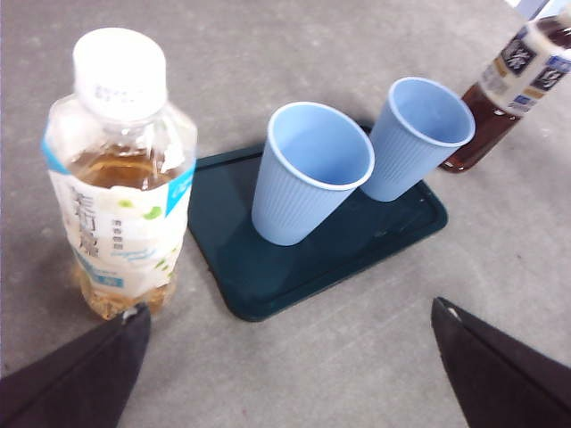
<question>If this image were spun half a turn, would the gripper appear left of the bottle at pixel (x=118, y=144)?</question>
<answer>yes</answer>
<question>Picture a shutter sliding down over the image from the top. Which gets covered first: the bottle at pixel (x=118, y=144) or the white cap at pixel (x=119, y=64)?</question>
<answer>the white cap</answer>
